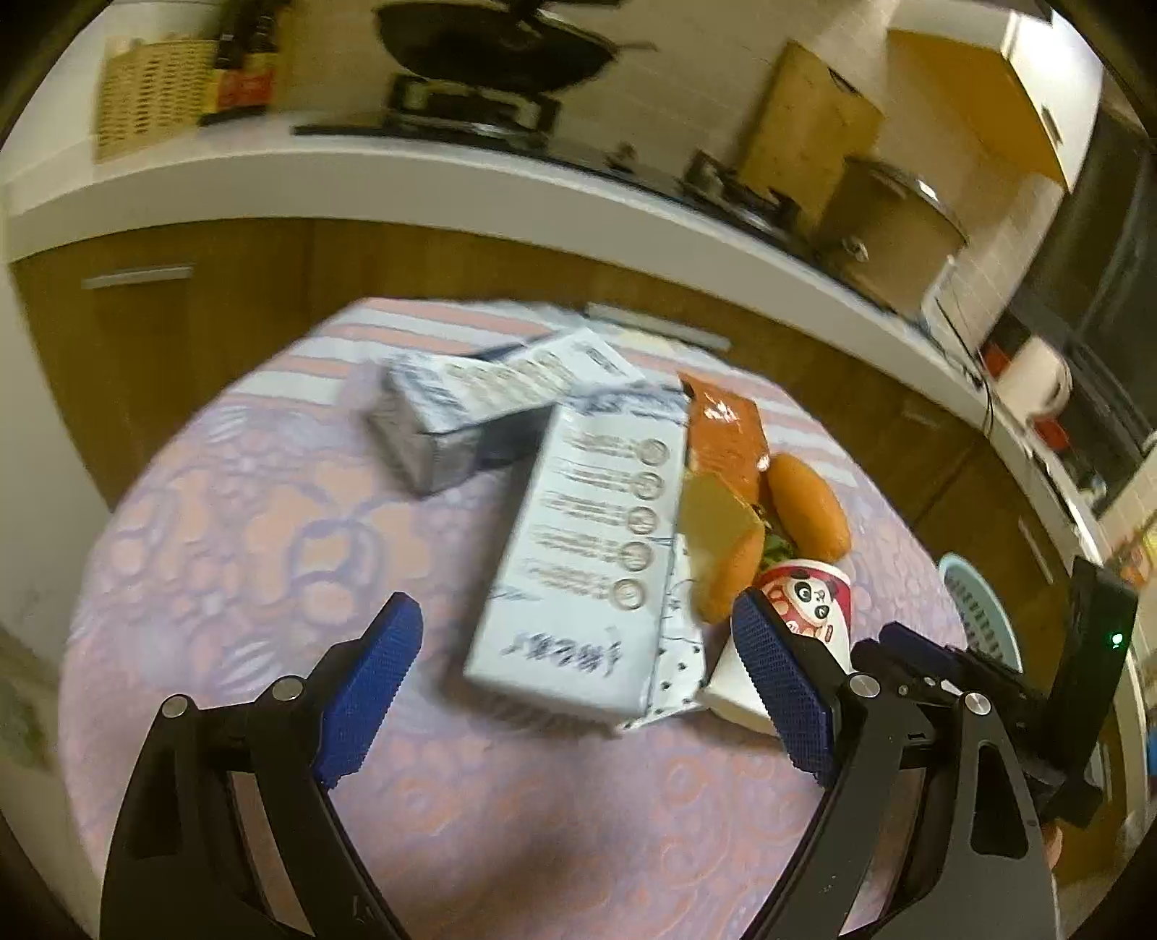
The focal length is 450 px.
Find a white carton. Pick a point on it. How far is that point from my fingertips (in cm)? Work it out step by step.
Where the fingertips would meet: pixel (577, 594), depth ~ 13.1 cm
White carton: pixel (568, 631), depth ~ 12.7 cm
Forward = object depth - fingertip depth = 12.7 - 13.1 = -0.4 cm
Right of the fingertips ~ -0.3 cm
Down from the fingertips ~ 1.1 cm
Total distance = sqrt(forward**2 + right**2 + down**2) = sqrt((-0.4)**2 + (-0.3)**2 + 1.1**2) = 1.2 cm
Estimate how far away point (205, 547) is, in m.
0.130
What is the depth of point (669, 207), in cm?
31.8
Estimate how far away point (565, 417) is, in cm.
17.8
